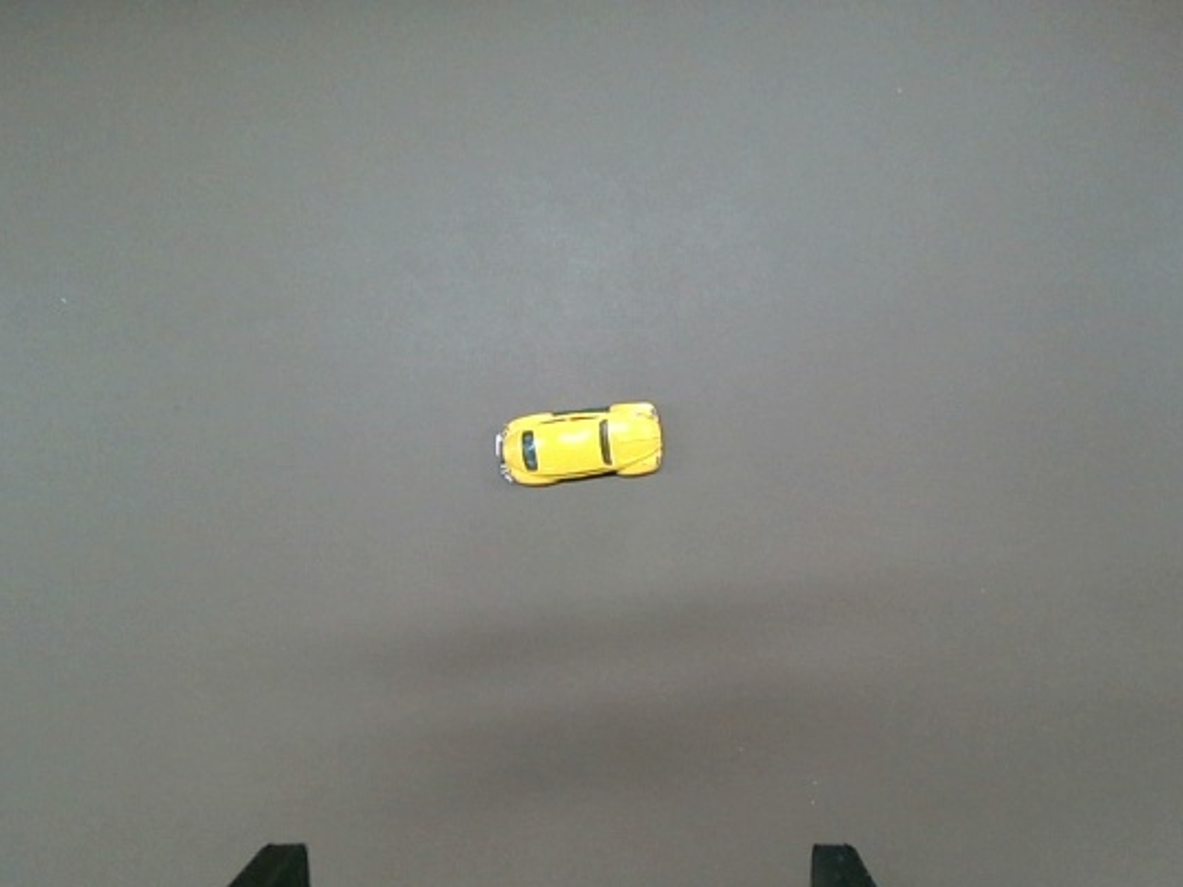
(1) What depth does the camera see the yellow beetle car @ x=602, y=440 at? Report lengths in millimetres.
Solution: Approximately 556 mm
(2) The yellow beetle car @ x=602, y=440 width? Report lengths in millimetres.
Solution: Approximately 43 mm
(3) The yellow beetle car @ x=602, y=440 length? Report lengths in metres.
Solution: Approximately 0.111 m
